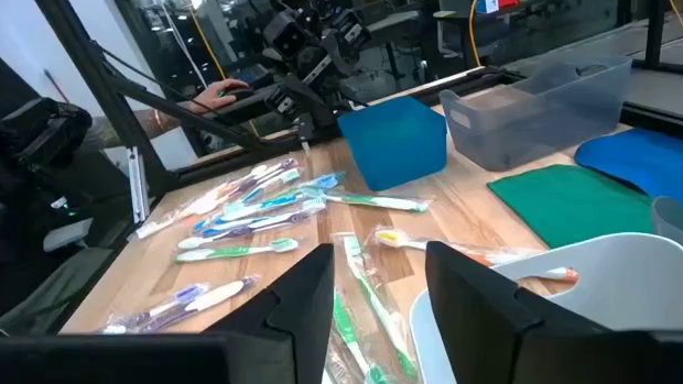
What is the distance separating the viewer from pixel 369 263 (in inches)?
13.83

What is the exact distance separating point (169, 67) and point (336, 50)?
299.1 centimetres

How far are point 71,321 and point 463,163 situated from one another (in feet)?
1.690

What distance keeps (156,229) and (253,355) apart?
60.7 centimetres

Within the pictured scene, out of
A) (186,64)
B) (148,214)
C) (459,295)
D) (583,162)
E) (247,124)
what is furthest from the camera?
(186,64)

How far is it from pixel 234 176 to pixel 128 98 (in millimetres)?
260

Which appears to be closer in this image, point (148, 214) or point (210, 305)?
point (210, 305)

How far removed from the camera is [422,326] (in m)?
0.179

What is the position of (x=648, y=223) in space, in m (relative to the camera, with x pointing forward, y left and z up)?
(0.282, -0.253, -0.026)

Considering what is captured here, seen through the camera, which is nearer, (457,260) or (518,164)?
(457,260)

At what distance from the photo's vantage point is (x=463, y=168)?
45.8 cm

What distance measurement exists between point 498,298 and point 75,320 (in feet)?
1.650

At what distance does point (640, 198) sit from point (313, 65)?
1.393 ft

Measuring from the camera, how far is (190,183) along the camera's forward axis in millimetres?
742

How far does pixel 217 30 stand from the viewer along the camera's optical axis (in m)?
2.940

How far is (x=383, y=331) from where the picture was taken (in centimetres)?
27.5

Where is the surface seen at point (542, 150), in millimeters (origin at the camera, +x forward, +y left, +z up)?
(426, -246, 51)

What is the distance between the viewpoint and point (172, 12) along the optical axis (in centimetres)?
285.7

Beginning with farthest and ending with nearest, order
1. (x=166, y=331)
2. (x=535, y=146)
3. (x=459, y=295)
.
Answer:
1. (x=535, y=146)
2. (x=166, y=331)
3. (x=459, y=295)

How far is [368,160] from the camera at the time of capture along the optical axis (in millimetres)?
454

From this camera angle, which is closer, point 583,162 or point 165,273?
point 583,162

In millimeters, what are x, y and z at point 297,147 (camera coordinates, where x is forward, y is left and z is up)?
(726, 88, 90)

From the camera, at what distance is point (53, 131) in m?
0.702
